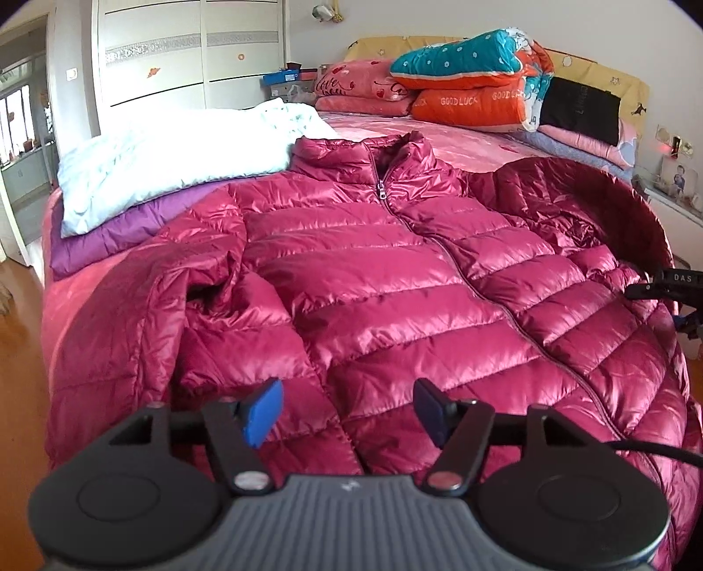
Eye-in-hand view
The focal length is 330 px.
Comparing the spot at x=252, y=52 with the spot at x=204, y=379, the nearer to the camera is the spot at x=204, y=379.
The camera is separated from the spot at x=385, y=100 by 125.9 cm.
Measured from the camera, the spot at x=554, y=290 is 26.5 cm away.
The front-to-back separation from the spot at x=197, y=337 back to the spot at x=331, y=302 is 4.0 cm.
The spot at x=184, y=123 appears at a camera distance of 36.8 cm.
